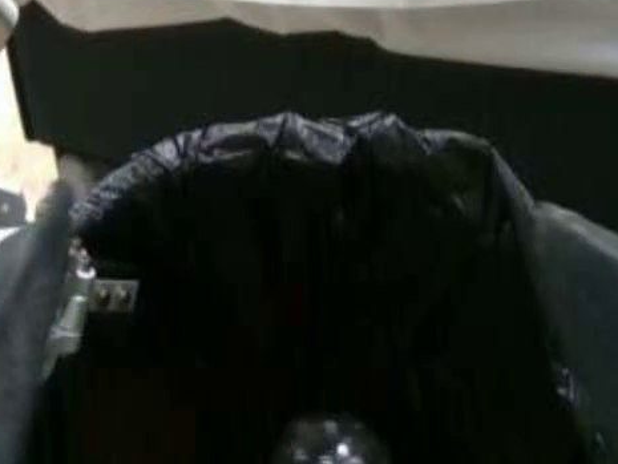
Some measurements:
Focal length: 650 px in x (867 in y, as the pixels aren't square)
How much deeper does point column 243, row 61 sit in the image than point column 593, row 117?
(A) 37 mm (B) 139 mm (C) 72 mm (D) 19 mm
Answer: C
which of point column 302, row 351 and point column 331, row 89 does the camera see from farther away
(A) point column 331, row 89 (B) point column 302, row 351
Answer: A
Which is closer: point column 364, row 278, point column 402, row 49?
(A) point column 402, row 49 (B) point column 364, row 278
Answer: B
